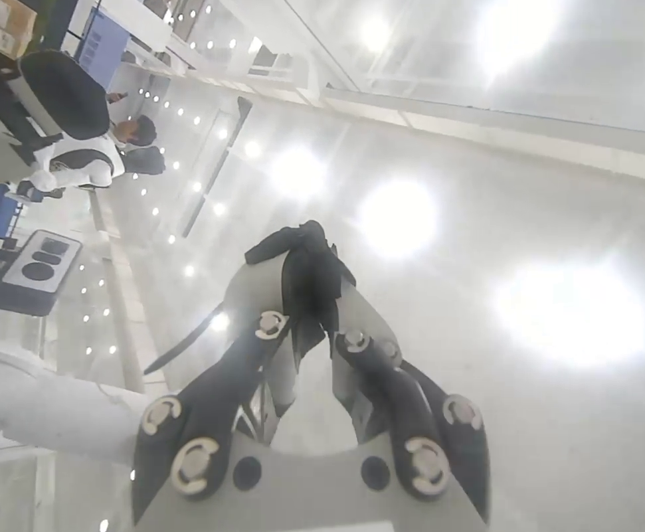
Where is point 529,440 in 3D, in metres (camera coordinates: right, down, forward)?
(2.300, 1.945, 3.368)

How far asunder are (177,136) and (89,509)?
692.8cm

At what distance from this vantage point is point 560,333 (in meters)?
3.41

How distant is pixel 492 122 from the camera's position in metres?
3.96

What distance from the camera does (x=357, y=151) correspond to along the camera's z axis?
5013 millimetres

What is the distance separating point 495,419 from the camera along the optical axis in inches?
138.42

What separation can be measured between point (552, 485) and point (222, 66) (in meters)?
8.41

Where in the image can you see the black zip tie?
(184, 343)

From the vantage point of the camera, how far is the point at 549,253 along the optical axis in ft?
11.76

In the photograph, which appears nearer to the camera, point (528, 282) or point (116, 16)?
point (528, 282)

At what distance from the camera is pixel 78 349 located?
5.31m

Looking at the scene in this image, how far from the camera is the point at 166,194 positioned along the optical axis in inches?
259.50

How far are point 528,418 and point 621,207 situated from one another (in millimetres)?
2613

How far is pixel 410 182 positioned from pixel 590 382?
125.94 inches

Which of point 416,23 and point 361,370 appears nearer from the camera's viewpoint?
point 361,370

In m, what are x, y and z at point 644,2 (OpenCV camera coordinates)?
(3.588, -2.935, 3.311)

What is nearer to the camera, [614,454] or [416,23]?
[614,454]

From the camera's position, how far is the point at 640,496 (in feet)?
9.89
